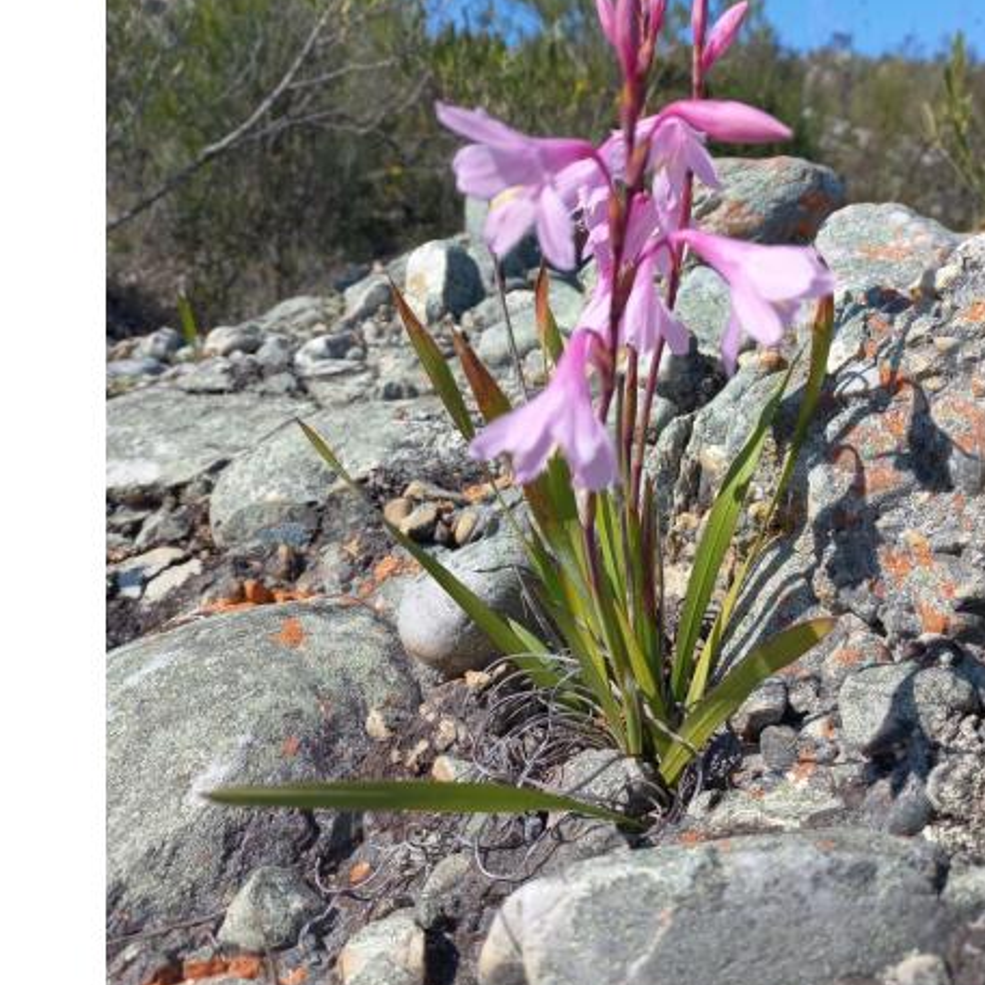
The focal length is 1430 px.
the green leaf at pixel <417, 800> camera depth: 0.435 m
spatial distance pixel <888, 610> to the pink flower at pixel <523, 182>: 0.245 m
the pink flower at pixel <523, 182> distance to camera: 0.410 m
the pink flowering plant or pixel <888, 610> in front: The pink flowering plant
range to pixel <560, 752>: 0.555 m
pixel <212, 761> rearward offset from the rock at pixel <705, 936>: 0.146 m
